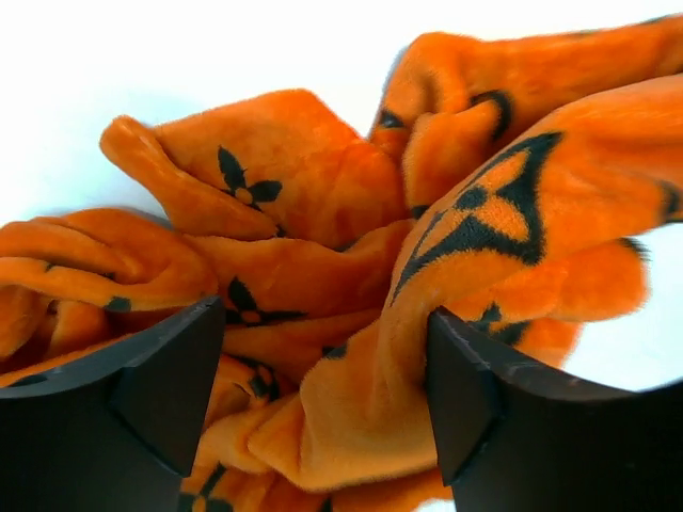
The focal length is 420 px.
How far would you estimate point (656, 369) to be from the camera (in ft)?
1.01

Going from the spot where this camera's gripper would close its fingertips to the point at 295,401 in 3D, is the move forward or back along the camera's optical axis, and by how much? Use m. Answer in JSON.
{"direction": "forward", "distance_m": 0.049}

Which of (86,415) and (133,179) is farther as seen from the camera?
(133,179)

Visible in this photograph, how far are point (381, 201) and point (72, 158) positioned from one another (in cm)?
17.3

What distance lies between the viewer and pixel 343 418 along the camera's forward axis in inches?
6.20

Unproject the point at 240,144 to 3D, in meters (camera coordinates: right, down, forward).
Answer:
(-0.049, -0.061, 0.223)

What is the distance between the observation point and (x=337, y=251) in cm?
23.4

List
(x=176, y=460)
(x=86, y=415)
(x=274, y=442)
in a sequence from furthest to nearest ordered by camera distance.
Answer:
(x=274, y=442), (x=176, y=460), (x=86, y=415)

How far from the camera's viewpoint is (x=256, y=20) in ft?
0.69

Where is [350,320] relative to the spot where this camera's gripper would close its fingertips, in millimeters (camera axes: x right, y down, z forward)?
(14, 15, 74)

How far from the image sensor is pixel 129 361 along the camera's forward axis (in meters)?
0.09

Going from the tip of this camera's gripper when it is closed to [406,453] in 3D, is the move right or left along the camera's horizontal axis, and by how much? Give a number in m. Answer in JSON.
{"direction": "right", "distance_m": 0.031}

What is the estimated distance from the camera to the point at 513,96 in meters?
0.19

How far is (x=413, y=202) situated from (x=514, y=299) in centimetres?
7.5

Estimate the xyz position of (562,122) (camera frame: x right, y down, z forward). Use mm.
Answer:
(79, -48, 143)

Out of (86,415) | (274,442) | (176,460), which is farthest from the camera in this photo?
(274,442)

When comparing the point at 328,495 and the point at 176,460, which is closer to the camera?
the point at 176,460

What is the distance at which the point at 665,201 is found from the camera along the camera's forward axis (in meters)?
0.14

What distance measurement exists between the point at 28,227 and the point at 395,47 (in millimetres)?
199

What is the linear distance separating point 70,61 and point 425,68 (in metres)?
0.18

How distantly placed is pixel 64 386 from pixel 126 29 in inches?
8.09

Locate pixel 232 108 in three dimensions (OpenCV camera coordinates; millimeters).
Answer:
(-53, -79, 218)

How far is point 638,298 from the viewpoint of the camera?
0.16 m

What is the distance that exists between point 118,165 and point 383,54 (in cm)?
14.9

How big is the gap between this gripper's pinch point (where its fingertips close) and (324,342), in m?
0.08

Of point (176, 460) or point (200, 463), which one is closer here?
point (176, 460)

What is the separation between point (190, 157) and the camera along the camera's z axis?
22.6 centimetres
